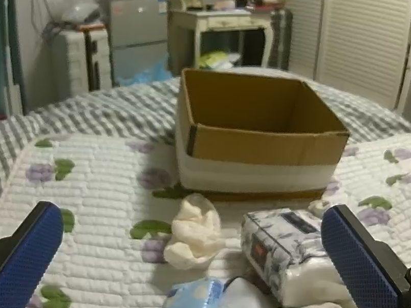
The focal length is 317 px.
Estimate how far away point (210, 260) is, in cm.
28.6
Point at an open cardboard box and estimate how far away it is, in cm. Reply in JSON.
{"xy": [259, 136], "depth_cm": 35.5}
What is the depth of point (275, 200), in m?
0.410
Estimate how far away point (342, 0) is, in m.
2.222
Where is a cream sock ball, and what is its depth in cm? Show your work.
Location: (195, 233)
Edges: (170, 227), (224, 241)
Apparent size = √((224 - 170)² + (241 - 227)²) = 56 px
Real size ≈ 5.6 cm
Depth = focal length × real size / apparent size = 317 × 5.6 / 56 = 31.7 cm
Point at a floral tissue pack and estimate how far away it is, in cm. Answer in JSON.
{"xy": [292, 246], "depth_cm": 23.8}
